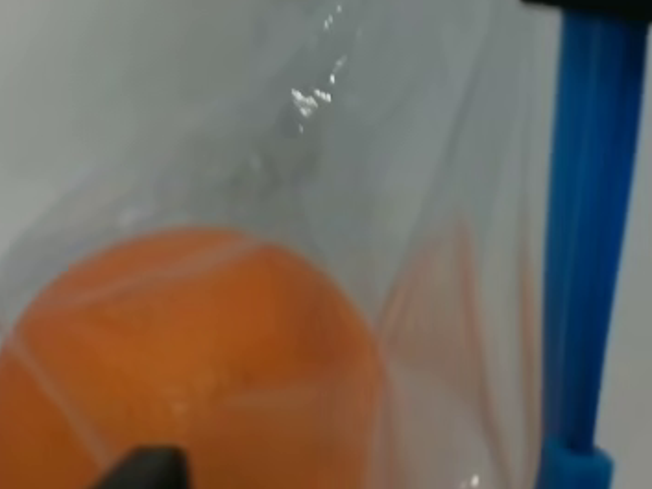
range to the point at (126, 119) (cm) ... 31
farther object (the point at (43, 102) | the point at (525, 168)) ... point at (43, 102)
the point at (338, 211) z-depth (cm) ... 27
the point at (350, 194) z distance from camera (cm) ... 27
the point at (501, 24) depth (cm) ... 27
d(the point at (126, 119), the point at (350, 194)) (cm) ... 8
spatial distance the point at (43, 102) to the point at (525, 168) (cm) ... 15
